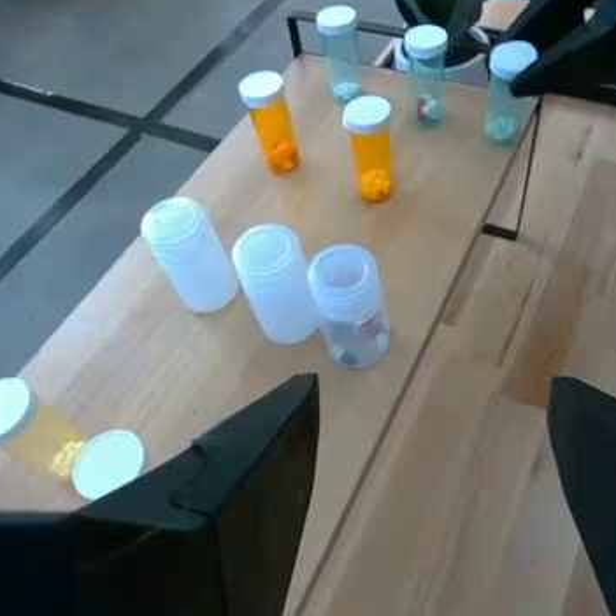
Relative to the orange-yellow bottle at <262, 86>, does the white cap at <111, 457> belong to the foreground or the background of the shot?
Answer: the foreground
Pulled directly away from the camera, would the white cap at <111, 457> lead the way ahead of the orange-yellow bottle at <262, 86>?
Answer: no
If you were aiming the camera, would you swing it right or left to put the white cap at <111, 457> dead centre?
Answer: left
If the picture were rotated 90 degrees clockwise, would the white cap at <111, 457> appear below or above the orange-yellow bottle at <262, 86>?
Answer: above
